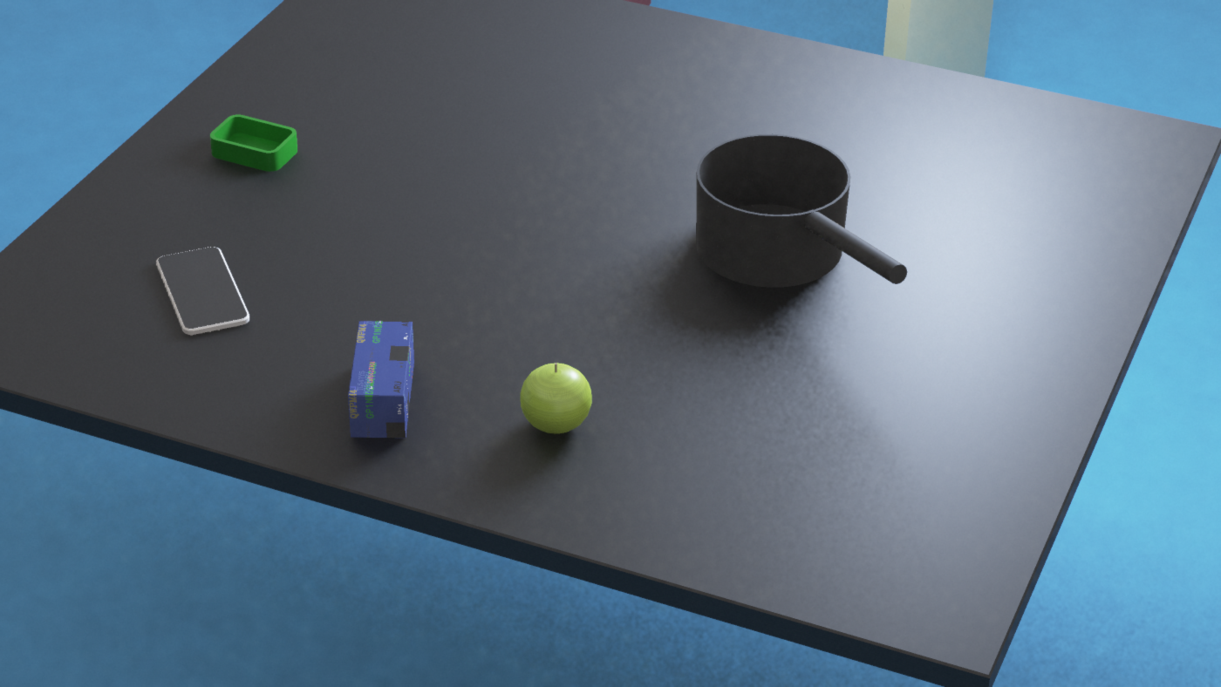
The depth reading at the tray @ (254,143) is 9.6ft.
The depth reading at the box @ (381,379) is 8.1ft.
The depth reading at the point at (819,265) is 8.9ft.
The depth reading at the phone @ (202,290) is 8.8ft.
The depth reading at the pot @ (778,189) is 9.3ft.
